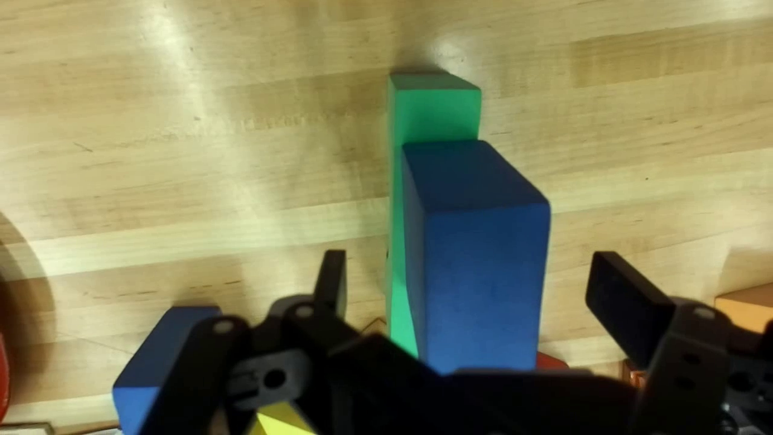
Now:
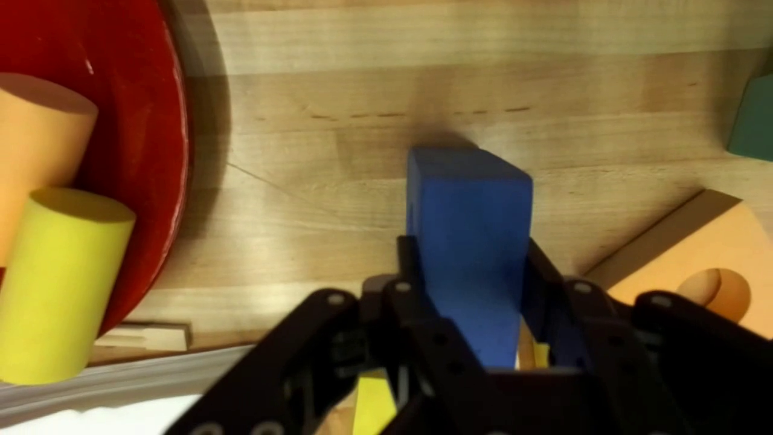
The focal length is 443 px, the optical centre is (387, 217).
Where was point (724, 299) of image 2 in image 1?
hidden
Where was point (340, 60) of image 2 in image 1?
[102, 264]
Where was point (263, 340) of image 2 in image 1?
on the gripper
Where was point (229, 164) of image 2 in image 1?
[46, 329]
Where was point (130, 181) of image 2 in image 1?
out of view
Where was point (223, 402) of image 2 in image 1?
on the gripper
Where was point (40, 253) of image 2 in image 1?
out of view
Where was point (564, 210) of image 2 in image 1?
hidden
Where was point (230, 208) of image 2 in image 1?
[55, 353]
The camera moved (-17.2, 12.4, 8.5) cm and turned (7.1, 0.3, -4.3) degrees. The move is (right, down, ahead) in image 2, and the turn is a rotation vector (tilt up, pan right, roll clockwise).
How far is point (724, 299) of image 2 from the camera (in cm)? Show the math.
Match in image 1: hidden, so can't triangulate
Estimated depth ≈ 22.2 cm
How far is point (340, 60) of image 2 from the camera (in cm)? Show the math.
Match in image 1: (102, 264)
Lens distortion: small
With the camera's turn undone = (102, 264) rotated by (-7.1, -0.3, 4.3) degrees = (89, 298)
Shift in x = 89 − 340 = -251 px
Pixels from centre = 89 − 387 = -298 px
Depth = (focal length × move right − pixels from centre × move ahead) ÷ shift = (443 × (-17.2) − (-298) × 8.5) ÷ (-251) = (-7619.6 − (-2533)) ÷ (-251) = -5086.6 ÷ (-251) = 20.3 cm
